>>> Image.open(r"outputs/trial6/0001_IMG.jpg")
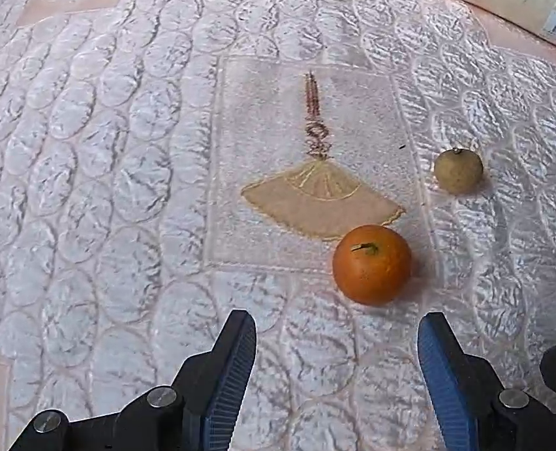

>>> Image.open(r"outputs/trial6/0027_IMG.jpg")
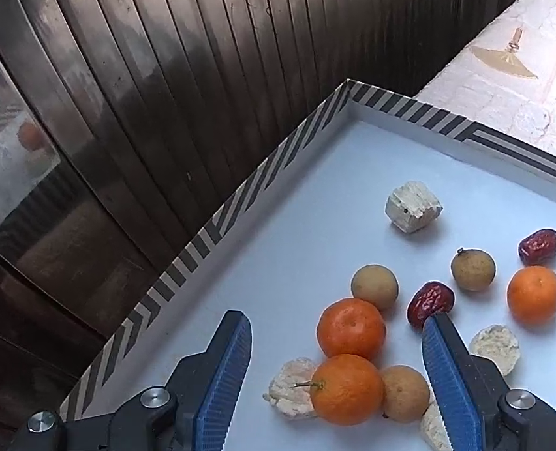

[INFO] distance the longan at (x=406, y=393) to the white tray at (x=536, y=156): 0.168 m
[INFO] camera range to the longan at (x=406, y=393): 0.162 m
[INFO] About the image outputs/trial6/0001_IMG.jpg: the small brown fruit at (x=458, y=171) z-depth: 0.176 m
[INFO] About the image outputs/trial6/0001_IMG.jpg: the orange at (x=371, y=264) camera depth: 0.147 m
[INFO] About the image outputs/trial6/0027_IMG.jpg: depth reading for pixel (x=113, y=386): 0.205 m
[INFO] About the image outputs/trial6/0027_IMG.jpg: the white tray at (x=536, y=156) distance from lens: 0.214 m
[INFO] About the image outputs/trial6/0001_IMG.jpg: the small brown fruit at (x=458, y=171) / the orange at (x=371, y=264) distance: 0.071 m
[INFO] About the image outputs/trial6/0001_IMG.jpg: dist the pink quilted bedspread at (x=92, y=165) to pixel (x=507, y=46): 0.297 m
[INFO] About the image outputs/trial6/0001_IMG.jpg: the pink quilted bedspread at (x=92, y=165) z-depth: 0.194 m
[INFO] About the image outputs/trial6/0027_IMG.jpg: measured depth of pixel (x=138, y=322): 0.206 m
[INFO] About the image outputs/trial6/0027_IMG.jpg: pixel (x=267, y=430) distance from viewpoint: 0.188 m
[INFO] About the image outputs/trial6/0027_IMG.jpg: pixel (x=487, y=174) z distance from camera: 0.248 m
